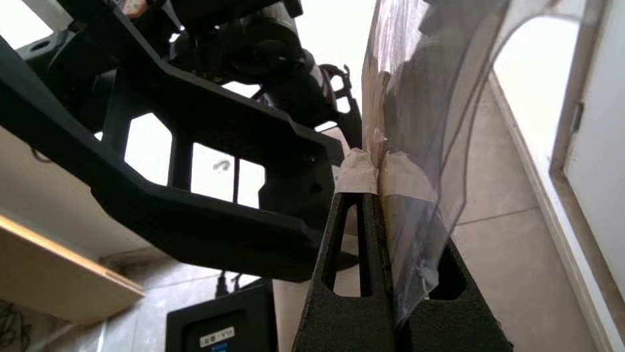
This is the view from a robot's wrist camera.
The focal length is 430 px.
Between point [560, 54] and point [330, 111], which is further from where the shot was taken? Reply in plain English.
Checking point [330, 111] against point [560, 54], the farther from the camera turns out to be point [560, 54].
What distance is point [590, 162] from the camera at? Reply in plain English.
The photo places point [590, 162] at a depth of 96.7cm.
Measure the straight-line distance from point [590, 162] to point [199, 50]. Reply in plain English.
The Euclidean distance from point [590, 162] to point [199, 50] measures 92.1cm.
